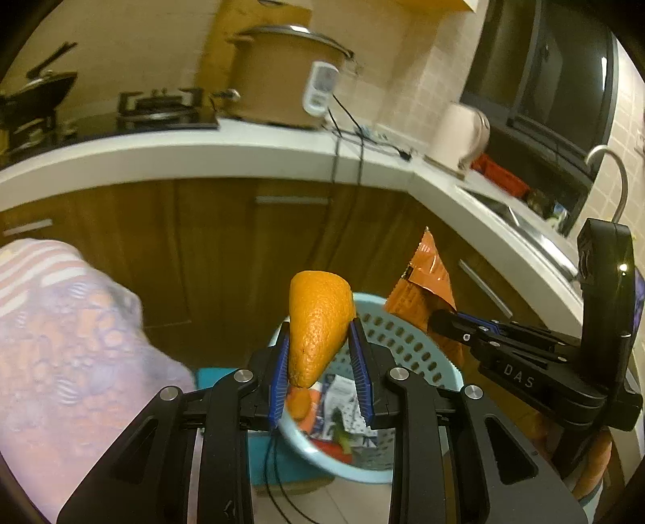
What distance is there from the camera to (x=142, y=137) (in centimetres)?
25.0

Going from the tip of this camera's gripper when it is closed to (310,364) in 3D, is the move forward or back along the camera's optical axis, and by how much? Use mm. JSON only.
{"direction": "back", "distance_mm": 38}

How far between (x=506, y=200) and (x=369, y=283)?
602 millimetres

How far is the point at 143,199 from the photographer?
0.934ft

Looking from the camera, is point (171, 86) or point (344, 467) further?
point (171, 86)

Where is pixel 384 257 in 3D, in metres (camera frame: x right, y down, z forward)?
(0.154, -0.024, 0.603)

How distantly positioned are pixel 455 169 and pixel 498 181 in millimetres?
274

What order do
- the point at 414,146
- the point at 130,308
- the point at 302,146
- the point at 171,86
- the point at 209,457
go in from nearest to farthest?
the point at 209,457, the point at 130,308, the point at 302,146, the point at 171,86, the point at 414,146

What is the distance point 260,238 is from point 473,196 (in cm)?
46.6

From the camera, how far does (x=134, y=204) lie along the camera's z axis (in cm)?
28.1

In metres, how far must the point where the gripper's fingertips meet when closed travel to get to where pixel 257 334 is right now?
0.55

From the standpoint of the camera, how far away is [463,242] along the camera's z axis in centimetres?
40.1

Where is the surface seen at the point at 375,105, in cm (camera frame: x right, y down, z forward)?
(23.2, -71.2, 90.4)

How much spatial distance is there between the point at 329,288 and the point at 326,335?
0.03 meters

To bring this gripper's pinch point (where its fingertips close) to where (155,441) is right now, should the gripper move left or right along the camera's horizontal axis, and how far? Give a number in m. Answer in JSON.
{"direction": "left", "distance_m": 0.045}

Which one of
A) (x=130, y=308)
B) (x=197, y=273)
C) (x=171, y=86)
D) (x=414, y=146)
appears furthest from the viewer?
(x=414, y=146)

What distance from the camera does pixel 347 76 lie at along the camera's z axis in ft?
2.52

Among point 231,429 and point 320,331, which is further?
point 320,331

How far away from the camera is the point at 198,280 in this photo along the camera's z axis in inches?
17.09

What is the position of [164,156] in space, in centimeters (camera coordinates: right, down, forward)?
(-20.7, -14.5, 25.3)

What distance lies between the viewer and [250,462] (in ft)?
1.09

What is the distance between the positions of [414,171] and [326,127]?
0.29 m

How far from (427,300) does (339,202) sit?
1.065 feet

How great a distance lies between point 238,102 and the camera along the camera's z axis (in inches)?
16.34

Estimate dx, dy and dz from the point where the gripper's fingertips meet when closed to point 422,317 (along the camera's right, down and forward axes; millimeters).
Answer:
(79, 5, 50)

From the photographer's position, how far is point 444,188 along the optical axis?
44.2cm

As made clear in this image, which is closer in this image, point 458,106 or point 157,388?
point 157,388
